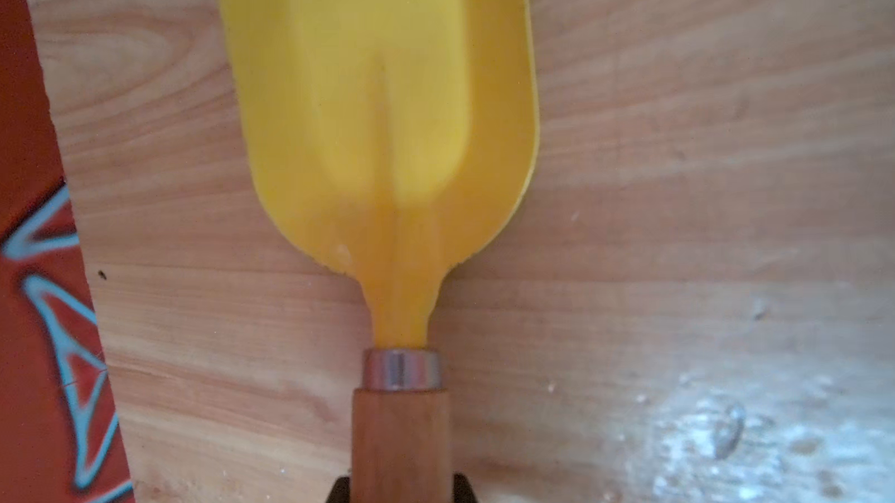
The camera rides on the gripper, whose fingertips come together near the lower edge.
What's the left-right and up-down distance between where the gripper is pointing and the yellow shovel @ (378, 103)?
(A) left: 0.005 m, then down: 0.083 m
(B) left: 0.005 m, then up: 0.083 m
(B)
Looking down the gripper's axis, how far ahead of the tips is the yellow shovel @ (378, 103)?
(A) 0.038 m
(B) 0.072 m
(A)
